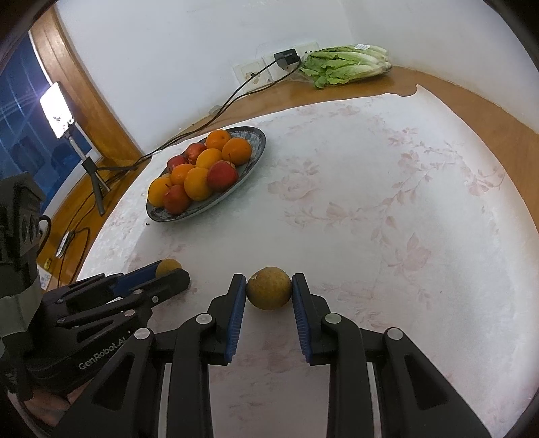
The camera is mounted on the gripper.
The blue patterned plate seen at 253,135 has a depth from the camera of 25.3 cm.
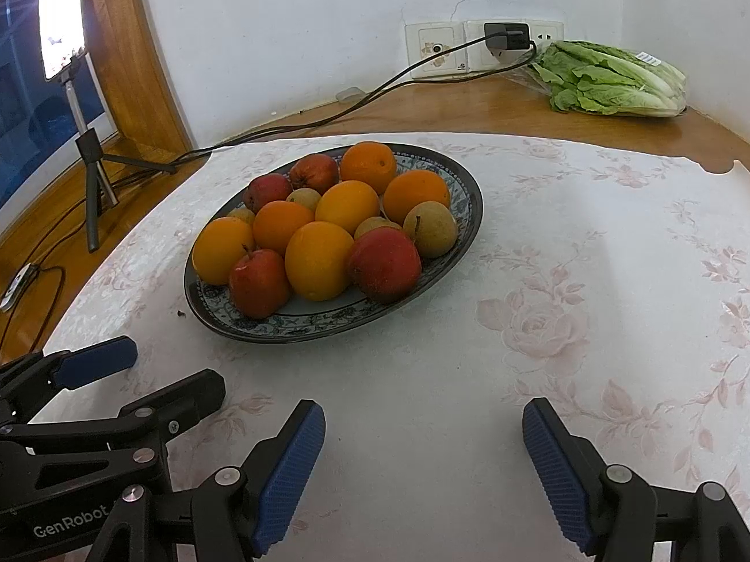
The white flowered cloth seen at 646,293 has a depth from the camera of 15.1 cm.
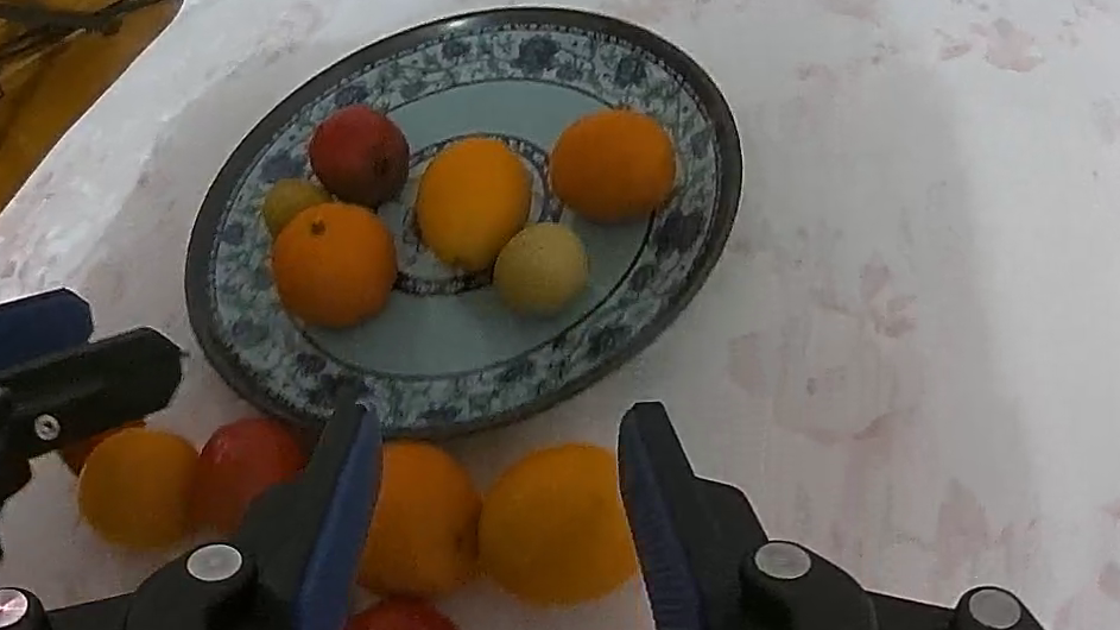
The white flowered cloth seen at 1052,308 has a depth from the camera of 15.6 cm.
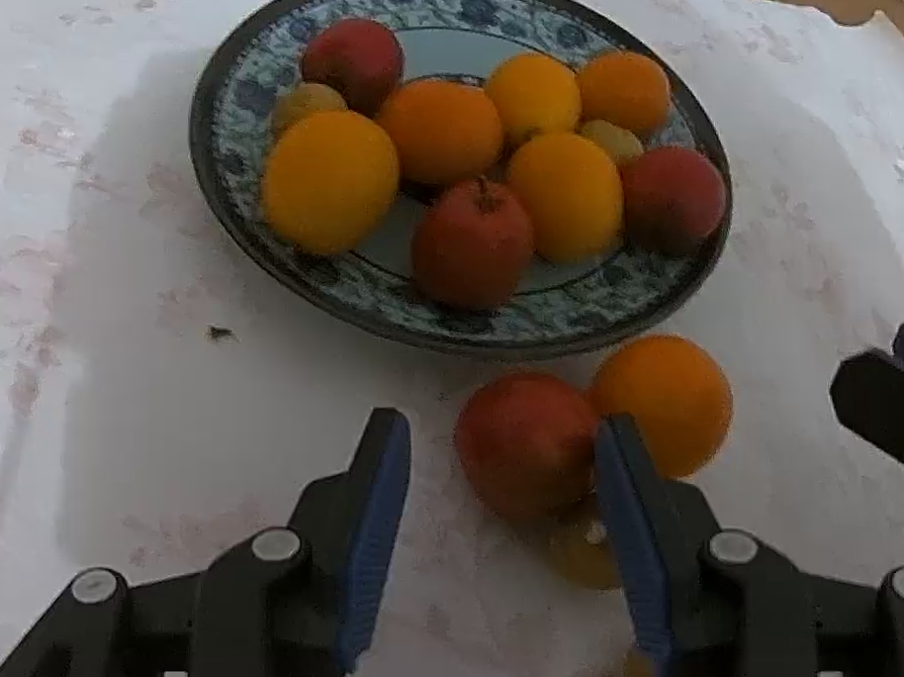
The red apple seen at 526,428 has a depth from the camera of 12.3 cm.
